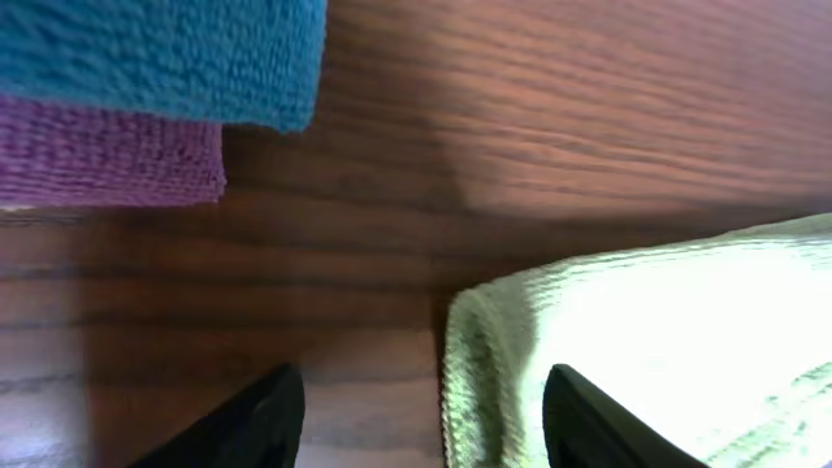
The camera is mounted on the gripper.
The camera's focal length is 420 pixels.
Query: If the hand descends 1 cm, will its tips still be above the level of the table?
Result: Yes.
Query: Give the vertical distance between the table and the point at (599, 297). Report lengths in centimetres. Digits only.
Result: 2.2
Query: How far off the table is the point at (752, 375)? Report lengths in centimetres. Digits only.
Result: 1.7
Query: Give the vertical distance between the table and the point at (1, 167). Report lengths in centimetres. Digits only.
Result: 3.3
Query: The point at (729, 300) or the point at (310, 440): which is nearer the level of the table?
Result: point at (310, 440)
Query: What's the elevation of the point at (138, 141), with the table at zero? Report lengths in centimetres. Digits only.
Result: 3.0
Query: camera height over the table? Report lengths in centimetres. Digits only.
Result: 10.5
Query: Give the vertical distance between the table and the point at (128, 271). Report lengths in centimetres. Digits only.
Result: 0.0
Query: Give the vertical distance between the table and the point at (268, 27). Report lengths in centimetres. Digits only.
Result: 4.5
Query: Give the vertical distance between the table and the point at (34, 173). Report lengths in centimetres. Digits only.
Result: 3.1
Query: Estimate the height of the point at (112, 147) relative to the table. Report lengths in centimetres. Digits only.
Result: 3.1
